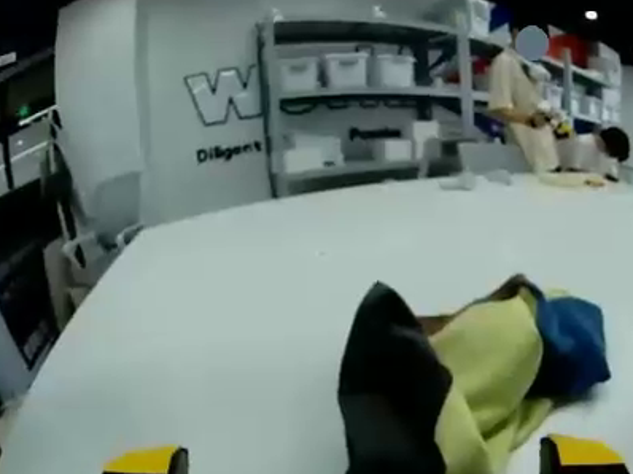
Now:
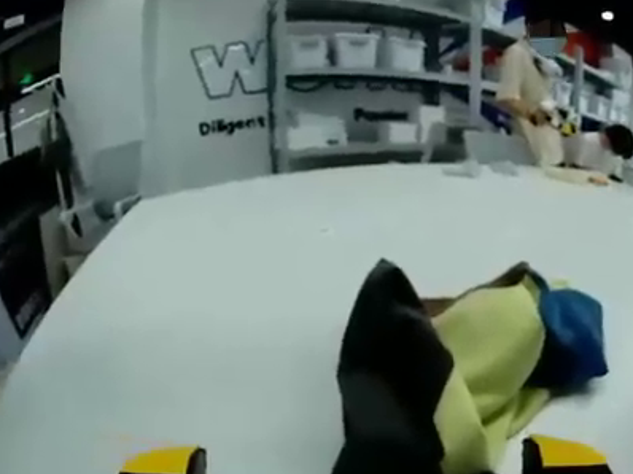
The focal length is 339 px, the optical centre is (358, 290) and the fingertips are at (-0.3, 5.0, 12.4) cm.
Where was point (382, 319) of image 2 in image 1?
[380, 341]
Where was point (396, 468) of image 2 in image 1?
out of view
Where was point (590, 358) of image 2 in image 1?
[592, 364]
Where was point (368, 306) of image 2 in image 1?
[364, 329]
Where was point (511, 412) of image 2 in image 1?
[514, 424]
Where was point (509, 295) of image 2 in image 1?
[506, 308]
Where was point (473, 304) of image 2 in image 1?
[470, 320]
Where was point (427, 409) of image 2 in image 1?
[427, 427]
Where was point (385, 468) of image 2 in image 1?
out of view
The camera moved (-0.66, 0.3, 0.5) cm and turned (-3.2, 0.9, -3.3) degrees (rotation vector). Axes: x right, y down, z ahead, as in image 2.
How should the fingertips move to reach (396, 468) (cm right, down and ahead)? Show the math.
Match in image 1: out of view, so can't triangulate
Depth by eye ≈ 16.0 cm
Right of the camera ≈ 2.0 cm
Down from the camera ≈ 9.3 cm
From the fingertips = (right, down, depth) - fingertips = (2.0, 9.3, 16.0) - (-0.3, 5.0, 12.4) = (2.3, 4.3, 3.6) cm
Is that point where the fingertips would close? no
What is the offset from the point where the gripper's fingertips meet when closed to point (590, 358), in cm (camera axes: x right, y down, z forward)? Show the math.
Match in image 1: (592, 364)
Lens distortion: too large to triangulate
Depth by eye ≈ 24.5 cm
Right of the camera ≈ 20.6 cm
Down from the camera ≈ 6.0 cm
From the fingertips = (right, down, depth) - fingertips = (20.6, 6.0, 24.5) - (-0.3, 5.0, 12.4) = (20.9, 1.0, 12.1) cm
Is that point where the fingertips would close? no
